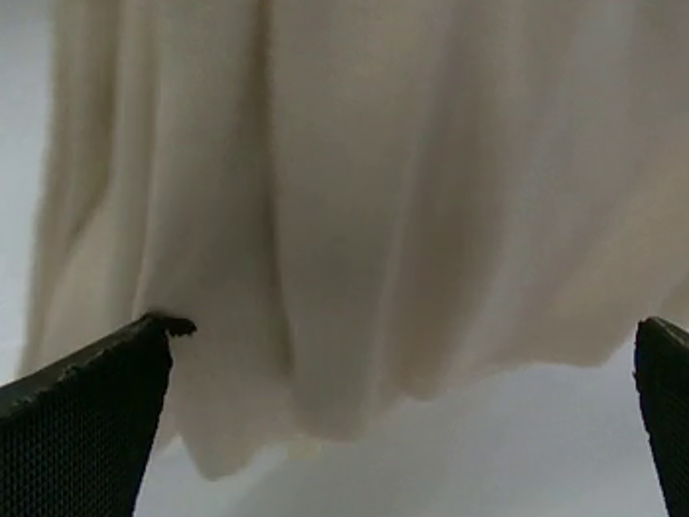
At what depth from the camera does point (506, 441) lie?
427 mm

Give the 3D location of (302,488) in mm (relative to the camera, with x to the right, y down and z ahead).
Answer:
(-21, 118, 403)

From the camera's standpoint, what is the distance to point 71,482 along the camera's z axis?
11.2 centimetres

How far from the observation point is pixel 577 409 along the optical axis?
442mm

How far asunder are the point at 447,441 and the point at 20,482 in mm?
347

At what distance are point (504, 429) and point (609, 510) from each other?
0.233 ft

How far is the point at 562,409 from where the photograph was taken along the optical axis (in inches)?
17.34

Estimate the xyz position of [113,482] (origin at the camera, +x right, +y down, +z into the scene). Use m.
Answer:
(-0.037, 0.036, 0.127)

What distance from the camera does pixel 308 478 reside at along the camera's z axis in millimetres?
405

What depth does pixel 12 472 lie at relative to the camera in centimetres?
9.6

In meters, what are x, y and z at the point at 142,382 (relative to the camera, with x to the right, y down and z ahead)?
(-0.035, 0.022, 0.140)

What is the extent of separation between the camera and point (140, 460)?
0.458 ft

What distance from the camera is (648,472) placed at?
429mm

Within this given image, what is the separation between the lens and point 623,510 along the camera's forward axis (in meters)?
0.416
